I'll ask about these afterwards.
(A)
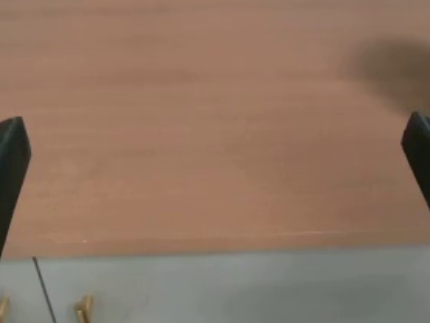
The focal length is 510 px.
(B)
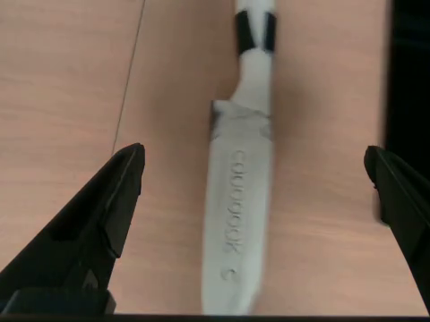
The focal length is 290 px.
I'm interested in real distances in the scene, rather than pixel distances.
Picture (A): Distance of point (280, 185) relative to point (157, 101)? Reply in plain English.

Taking depth into account, point (157, 101) and point (280, 185) are 18.3 centimetres apart.

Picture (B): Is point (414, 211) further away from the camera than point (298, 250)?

no

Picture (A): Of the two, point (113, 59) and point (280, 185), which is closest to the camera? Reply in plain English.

Looking at point (113, 59) and point (280, 185), what sits nearer the lens is point (280, 185).

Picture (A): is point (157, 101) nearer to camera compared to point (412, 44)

yes

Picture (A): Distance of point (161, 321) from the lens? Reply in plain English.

The depth of point (161, 321) is 47.9 centimetres.

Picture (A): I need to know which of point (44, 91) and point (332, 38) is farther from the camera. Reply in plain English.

Of point (44, 91) and point (332, 38), the more remote from the camera is point (332, 38).

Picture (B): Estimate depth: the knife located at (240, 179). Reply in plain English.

The knife located at (240, 179) lies at roughly 19.9 centimetres from the camera.

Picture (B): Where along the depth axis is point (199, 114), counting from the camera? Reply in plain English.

Along the camera's viewing axis, point (199, 114) is 22.2 centimetres out.

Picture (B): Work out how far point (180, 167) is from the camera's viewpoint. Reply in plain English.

Looking through the camera, point (180, 167) is about 21.6 centimetres away.

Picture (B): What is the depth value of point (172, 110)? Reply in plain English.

The camera sees point (172, 110) at a depth of 22.3 centimetres.

